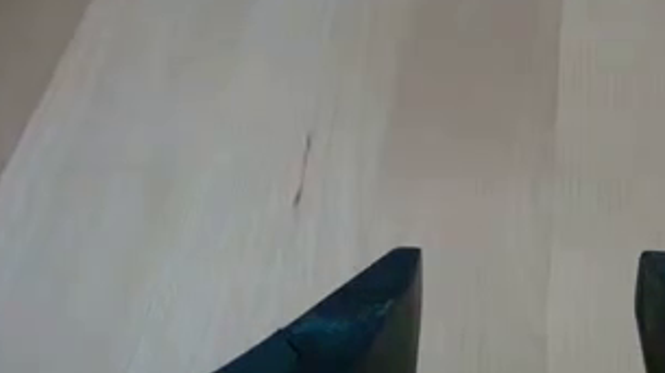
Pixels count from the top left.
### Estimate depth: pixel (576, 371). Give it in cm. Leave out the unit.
16.0

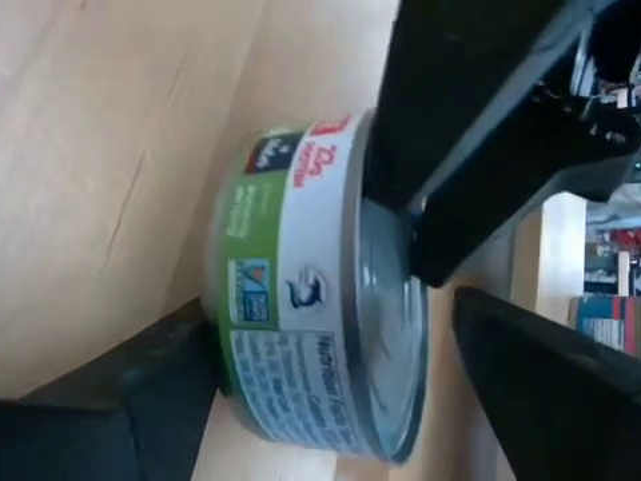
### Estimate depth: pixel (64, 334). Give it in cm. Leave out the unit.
7.3

